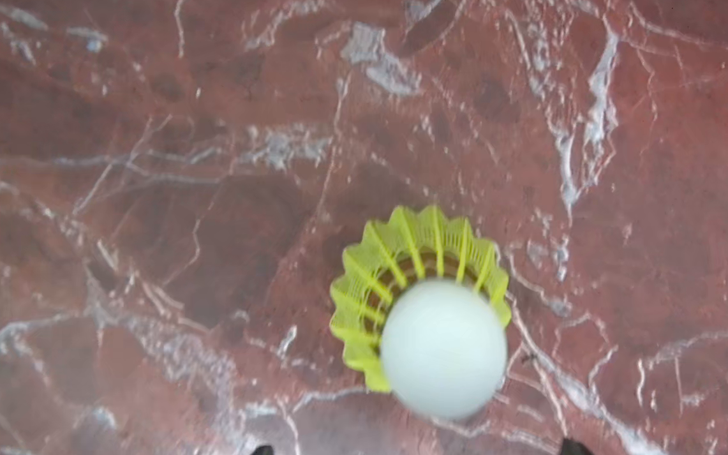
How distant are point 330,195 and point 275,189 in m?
0.02

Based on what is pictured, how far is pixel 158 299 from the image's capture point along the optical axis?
160 millimetres

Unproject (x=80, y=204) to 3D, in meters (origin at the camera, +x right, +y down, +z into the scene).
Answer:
(-0.097, -0.008, 0.163)

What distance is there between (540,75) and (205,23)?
0.12m

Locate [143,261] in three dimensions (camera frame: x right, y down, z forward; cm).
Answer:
(-7.5, 1.1, 16.1)

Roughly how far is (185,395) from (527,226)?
0.436 ft

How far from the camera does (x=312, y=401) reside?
156 mm

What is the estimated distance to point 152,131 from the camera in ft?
0.53

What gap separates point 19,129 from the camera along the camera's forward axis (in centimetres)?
16.5

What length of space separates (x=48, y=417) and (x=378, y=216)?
0.13 m

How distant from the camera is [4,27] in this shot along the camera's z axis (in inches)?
6.57

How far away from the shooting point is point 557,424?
14.9 centimetres

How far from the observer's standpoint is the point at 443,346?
0.08 metres

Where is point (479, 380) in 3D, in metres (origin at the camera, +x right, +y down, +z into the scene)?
(0.023, 0.028, 0.083)

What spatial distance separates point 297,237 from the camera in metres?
0.16

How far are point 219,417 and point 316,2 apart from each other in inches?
5.62

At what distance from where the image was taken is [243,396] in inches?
6.19

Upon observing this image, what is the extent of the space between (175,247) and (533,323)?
130 millimetres
